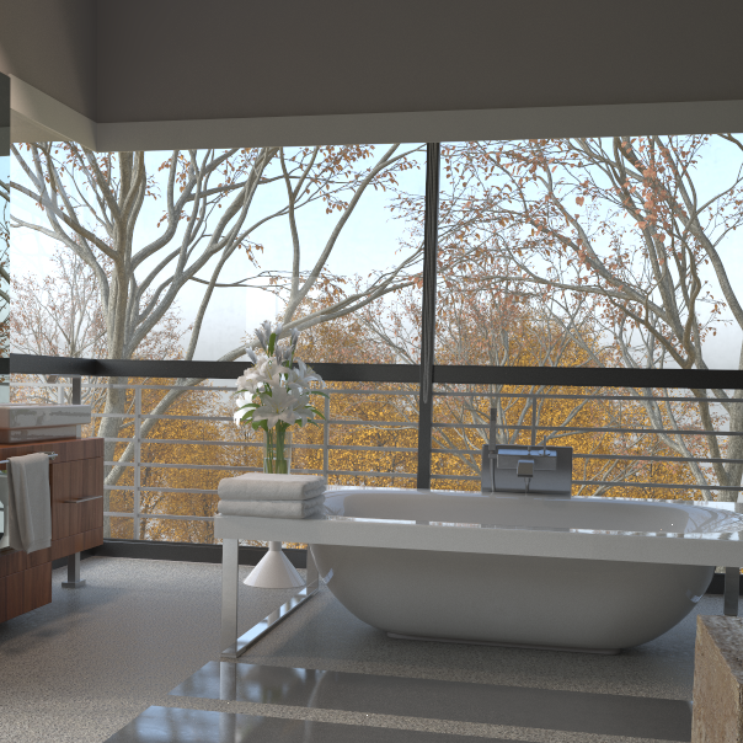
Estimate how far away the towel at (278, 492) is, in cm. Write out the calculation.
Edge pixels: (218, 493), (324, 497)
Actual size ≈ 38.0 cm
Size in the image = sqrt((324 - 218)^2 + (497 - 493)^2) = 106 px
Focal length ≈ 1090 px
Distance = focal length * actual size / size in the image = 1090 * 38.0 / 106 = 390.8 cm
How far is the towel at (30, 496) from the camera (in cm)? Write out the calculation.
Edge pixels: (28, 454), (34, 551)
Actual size ≈ 36.4 cm
Size in the image = sqrt((34 - 28)^2 + (551 - 454)^2) = 97 px
Distance = focal length * actual size / size in the image = 1090 * 36.4 / 97 = 409.0 cm
